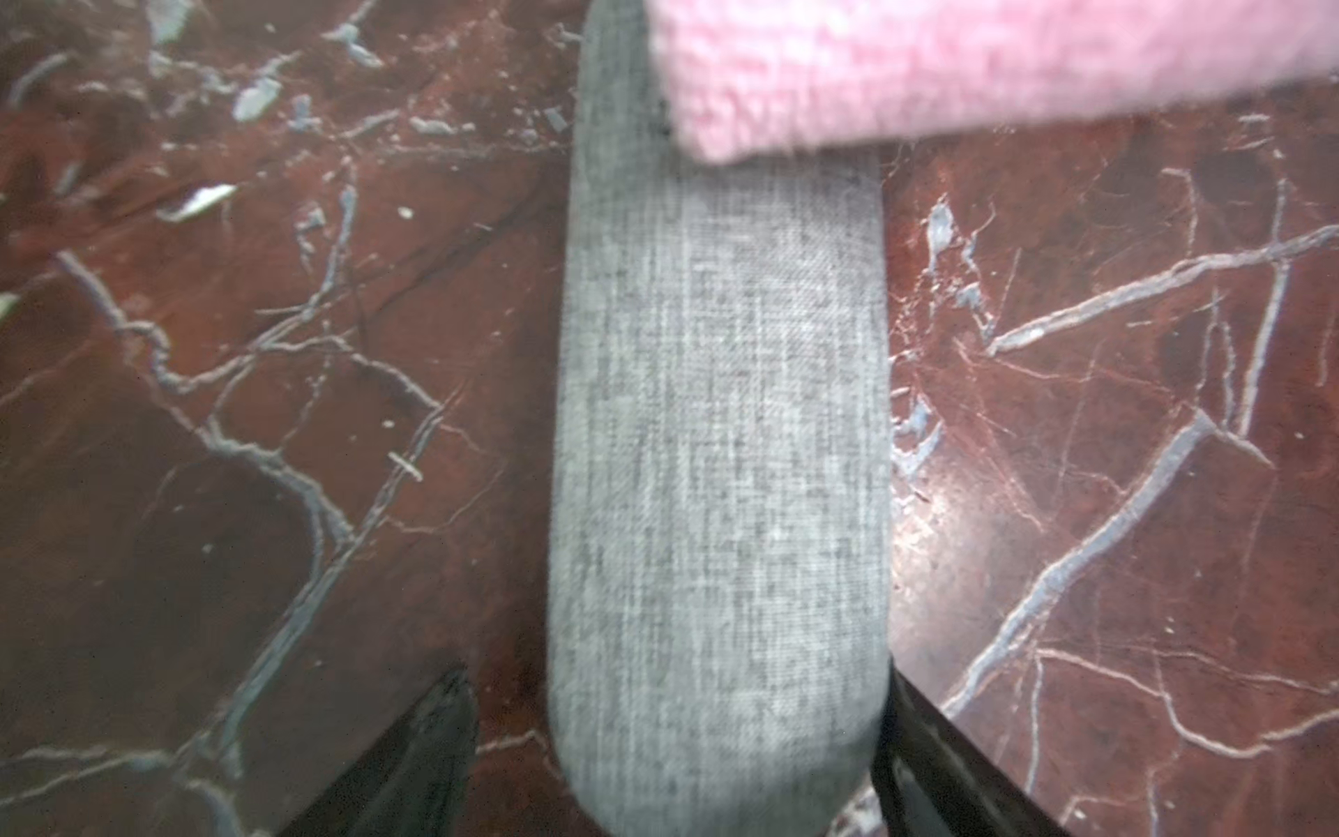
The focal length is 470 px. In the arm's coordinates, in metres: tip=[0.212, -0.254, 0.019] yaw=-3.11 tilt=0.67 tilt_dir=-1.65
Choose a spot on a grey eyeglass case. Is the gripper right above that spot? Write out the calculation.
Grey eyeglass case: at (716, 471)
Where the gripper would land: (668, 680)
Gap right in the picture ≈ 0.005 m
Gap up in the picture ≈ 0.038 m
Picture right, in the arm's axes = (cos(yaw), sin(yaw)) = (cos(-3.11), sin(-3.11)) = (-1.000, -0.032)
Picture up, in the arm's axes = (-sin(yaw), cos(yaw)) = (0.032, -1.000)
Move = gap right × picture right + gap up × picture up = 0.005 × (-1.000, -0.032) + 0.038 × (0.032, -1.000) = (-0.004, -0.038) m
New position = tip + move = (0.212, -0.254) + (-0.004, -0.038) = (0.208, -0.292) m
Distance to move = √((-0.004)² + (-0.038)²) = 0.038 m
Lined up (within 0.02 m)? 0.038 ≥ 0.02, so no
